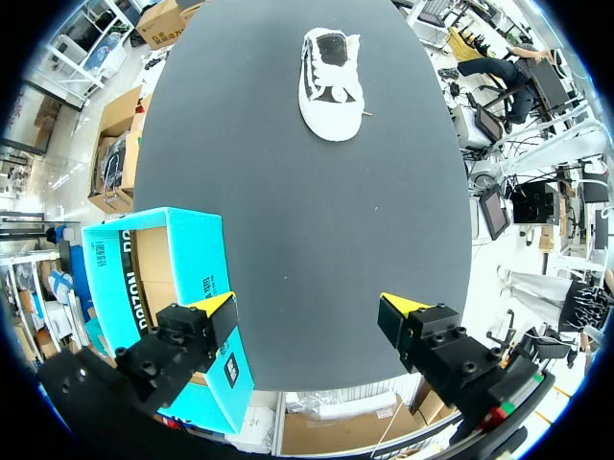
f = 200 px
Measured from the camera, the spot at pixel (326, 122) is 27.7 centimetres away.
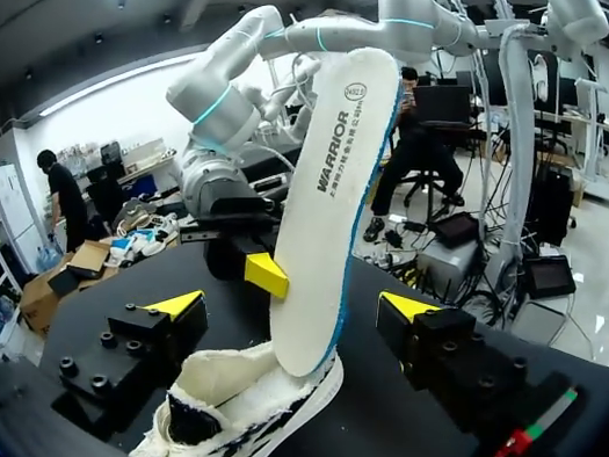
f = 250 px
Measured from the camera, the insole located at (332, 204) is 14.4 centimetres away.
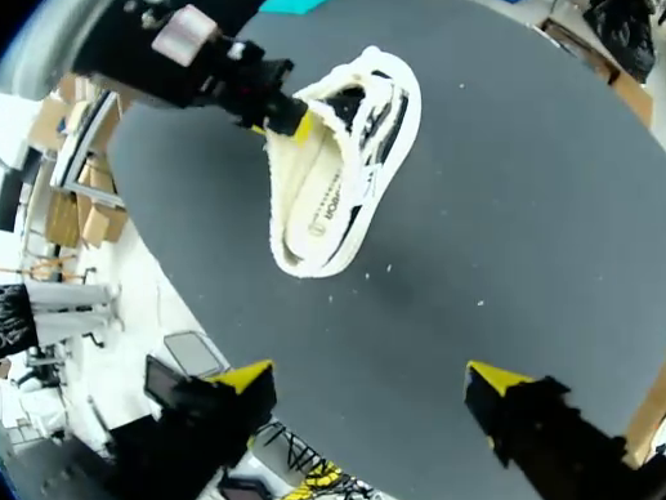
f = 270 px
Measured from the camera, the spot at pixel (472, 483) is 19.4 centimetres away.
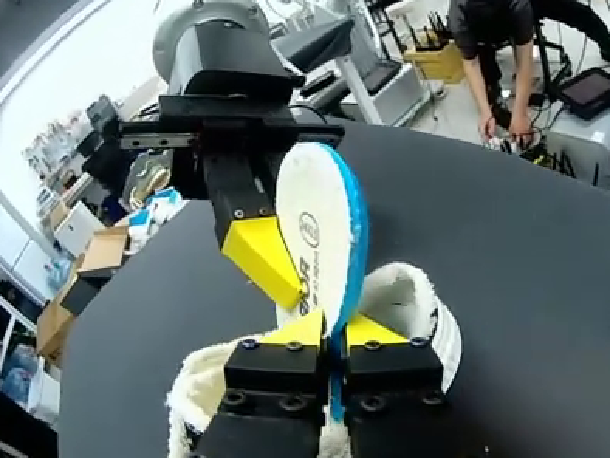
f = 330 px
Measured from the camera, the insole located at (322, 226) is 10.4 centimetres away.
